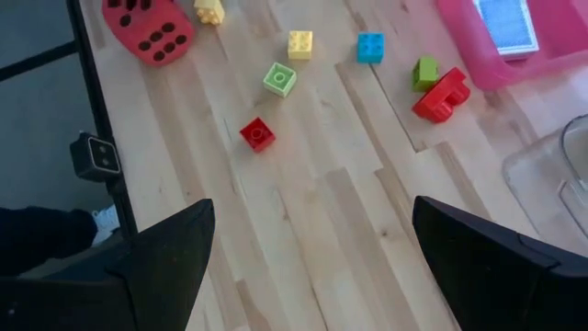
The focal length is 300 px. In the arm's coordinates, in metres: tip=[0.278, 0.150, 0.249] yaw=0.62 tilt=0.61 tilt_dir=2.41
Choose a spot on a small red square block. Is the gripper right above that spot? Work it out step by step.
Small red square block: at (255, 132)
Where the gripper would land: (334, 227)
Gap right in the picture: about -0.093 m
Gap up in the picture: about 0.116 m
Picture right, in the arm's axes = (cos(yaw), sin(yaw)) = (cos(0.62), sin(0.62)) = (0.814, 0.581)
Picture up, in the arm's axes = (-sin(yaw), cos(yaw)) = (-0.581, 0.814)
Move = gap right * picture right + gap up * picture up = -0.093 * (0.814, 0.581) + 0.116 * (-0.581, 0.814) = (-0.143, 0.040) m
New position = tip + move = (0.278, 0.150) + (-0.143, 0.040) = (0.135, 0.190) m
Distance to move = sqrt((-0.143)^2 + 0.040^2) = 0.148 m
Lined up (within 0.02 m)? 0.148 >= 0.02, so no
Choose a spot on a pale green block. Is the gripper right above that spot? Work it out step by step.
Pale green block: at (280, 77)
Where the gripper would land: (334, 227)
Gap right in the picture: about -0.063 m
Gap up in the picture: about 0.191 m
Picture right, in the arm's axes = (cos(yaw), sin(yaw)) = (cos(0.62), sin(0.62)) = (0.814, 0.581)
Picture up, in the arm's axes = (-sin(yaw), cos(yaw)) = (-0.581, 0.814)
Move = gap right * picture right + gap up * picture up = -0.063 * (0.814, 0.581) + 0.191 * (-0.581, 0.814) = (-0.162, 0.119) m
New position = tip + move = (0.278, 0.150) + (-0.162, 0.119) = (0.116, 0.269) m
Distance to move = sqrt((-0.162)^2 + 0.119^2) = 0.201 m
Lined up (within 0.02 m)? 0.201 >= 0.02, so no
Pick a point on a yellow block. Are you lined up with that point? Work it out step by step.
Yellow block: at (300, 37)
Where the gripper would land: (334, 227)
Gap right in the picture: about -0.036 m
Gap up in the picture: about 0.249 m
Picture right, in the arm's axes = (cos(yaw), sin(yaw)) = (cos(0.62), sin(0.62)) = (0.814, 0.581)
Picture up, in the arm's axes = (-sin(yaw), cos(yaw)) = (-0.581, 0.814)
Move = gap right * picture right + gap up * picture up = -0.036 * (0.814, 0.581) + 0.249 * (-0.581, 0.814) = (-0.174, 0.182) m
New position = tip + move = (0.278, 0.150) + (-0.174, 0.182) = (0.104, 0.332) m
Distance to move = sqrt((-0.174)^2 + 0.182^2) = 0.252 m
Lined up (within 0.02 m)? 0.252 >= 0.02, so no
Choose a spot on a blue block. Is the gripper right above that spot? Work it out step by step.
Blue block: at (370, 40)
Where the gripper would land: (334, 227)
Gap right in the picture: about 0.056 m
Gap up in the picture: about 0.238 m
Picture right, in the arm's axes = (cos(yaw), sin(yaw)) = (cos(0.62), sin(0.62)) = (0.814, 0.581)
Picture up, in the arm's axes = (-sin(yaw), cos(yaw)) = (-0.581, 0.814)
Move = gap right * picture right + gap up * picture up = 0.056 * (0.814, 0.581) + 0.238 * (-0.581, 0.814) = (-0.093, 0.226) m
New position = tip + move = (0.278, 0.150) + (-0.093, 0.226) = (0.185, 0.376) m
Distance to move = sqrt((-0.093)^2 + 0.226^2) = 0.244 m
Lined up (within 0.02 m)? 0.244 >= 0.02, so no
